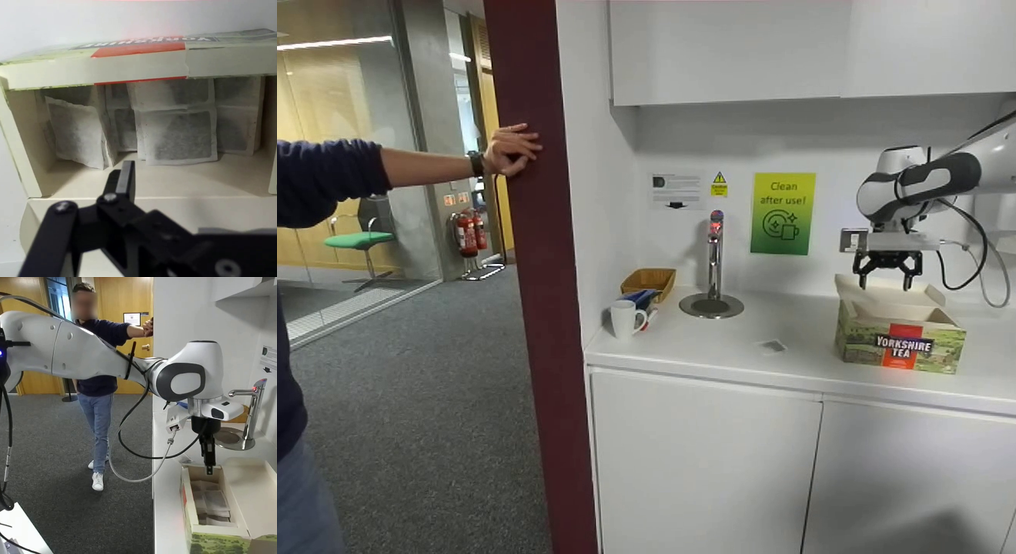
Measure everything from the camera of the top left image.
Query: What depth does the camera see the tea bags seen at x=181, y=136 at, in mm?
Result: ~281 mm.
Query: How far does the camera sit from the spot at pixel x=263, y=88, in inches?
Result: ~10.1 in.
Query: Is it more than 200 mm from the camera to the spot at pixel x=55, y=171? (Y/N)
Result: Y.
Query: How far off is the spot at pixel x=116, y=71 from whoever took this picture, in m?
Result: ~0.201 m.
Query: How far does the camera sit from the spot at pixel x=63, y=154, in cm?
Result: ~31.0 cm.
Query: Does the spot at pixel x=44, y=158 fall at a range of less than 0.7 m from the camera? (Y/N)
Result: Y.
